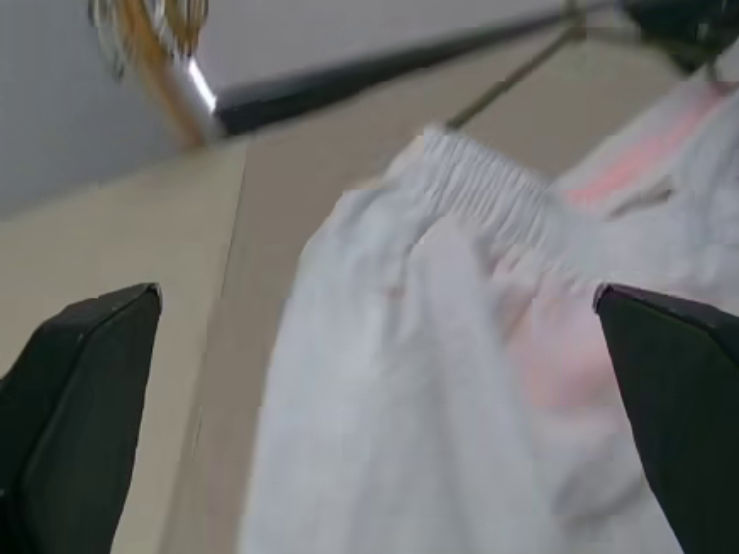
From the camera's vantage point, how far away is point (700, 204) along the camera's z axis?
0.398 m

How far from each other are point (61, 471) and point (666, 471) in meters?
0.076

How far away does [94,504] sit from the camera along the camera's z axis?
0.072m

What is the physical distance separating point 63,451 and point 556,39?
64.7cm

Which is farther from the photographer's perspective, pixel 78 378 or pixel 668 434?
pixel 668 434

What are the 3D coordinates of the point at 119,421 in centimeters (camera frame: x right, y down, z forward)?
(-3.1, 1.8, 8.2)

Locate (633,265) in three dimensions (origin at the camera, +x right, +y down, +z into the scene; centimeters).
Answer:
(14.4, -0.7, 38.2)

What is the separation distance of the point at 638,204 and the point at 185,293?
1.067ft

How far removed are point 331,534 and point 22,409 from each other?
0.260 m

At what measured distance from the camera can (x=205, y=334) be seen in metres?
0.464

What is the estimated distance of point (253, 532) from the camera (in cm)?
31.4

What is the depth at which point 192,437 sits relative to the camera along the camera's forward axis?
0.391 m

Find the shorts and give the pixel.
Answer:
(417,422)

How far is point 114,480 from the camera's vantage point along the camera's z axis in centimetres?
8.0

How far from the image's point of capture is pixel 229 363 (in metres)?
0.431

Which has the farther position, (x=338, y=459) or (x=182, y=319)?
(x=182, y=319)

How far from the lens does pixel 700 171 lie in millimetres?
414
